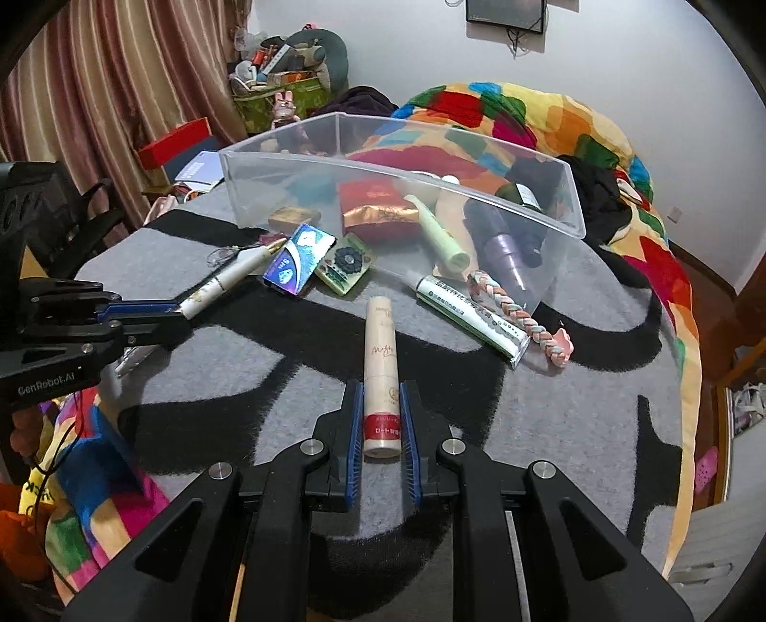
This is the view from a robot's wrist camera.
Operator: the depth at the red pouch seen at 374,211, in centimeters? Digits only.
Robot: 16.3
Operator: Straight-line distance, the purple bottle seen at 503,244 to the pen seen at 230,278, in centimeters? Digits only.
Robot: 15.9
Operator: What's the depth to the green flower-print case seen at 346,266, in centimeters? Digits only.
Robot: 17.7
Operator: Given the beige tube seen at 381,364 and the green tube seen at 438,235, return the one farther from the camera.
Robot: green tube
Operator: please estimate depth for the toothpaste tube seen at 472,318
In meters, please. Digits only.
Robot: 0.154
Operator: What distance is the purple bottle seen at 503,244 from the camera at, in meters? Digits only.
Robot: 0.137
